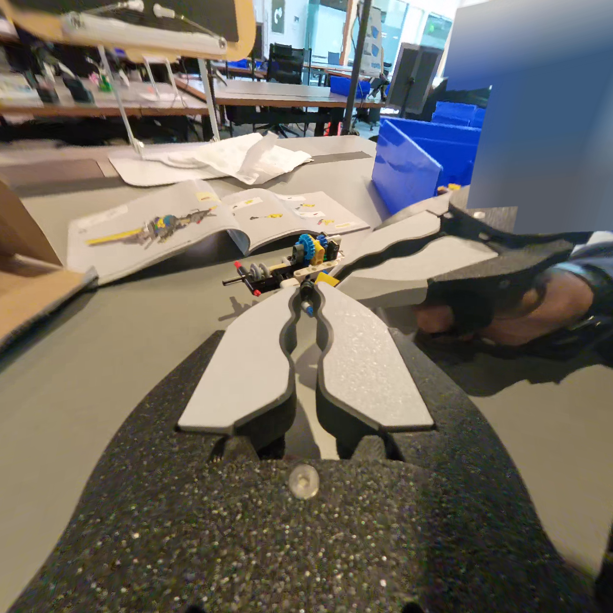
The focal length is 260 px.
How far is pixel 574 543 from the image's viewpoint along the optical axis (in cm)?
14.1

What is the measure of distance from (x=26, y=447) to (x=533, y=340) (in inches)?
13.71

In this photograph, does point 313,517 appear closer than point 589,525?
Yes

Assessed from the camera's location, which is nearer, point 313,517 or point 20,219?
point 313,517

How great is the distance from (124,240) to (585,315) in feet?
1.298

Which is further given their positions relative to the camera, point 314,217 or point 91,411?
point 314,217

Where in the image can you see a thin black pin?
[306,289]

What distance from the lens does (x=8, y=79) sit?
4.194 feet

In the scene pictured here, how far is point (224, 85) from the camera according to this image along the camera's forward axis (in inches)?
67.79

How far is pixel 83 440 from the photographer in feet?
0.490

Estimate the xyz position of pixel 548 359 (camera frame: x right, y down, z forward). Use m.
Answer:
(0.214, 0.047, 0.227)

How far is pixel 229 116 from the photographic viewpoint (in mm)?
1581

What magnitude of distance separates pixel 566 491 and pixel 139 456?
236 mm

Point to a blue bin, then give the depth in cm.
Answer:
(408, 169), 34.9 cm

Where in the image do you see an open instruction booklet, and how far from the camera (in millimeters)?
(199, 222), 266 millimeters

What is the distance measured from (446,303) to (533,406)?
133 mm

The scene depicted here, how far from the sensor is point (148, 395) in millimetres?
71

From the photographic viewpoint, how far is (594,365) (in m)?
0.234

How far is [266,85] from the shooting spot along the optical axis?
2007 mm

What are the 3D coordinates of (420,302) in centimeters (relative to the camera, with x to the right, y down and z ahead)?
(6.3, -0.2, 14.3)
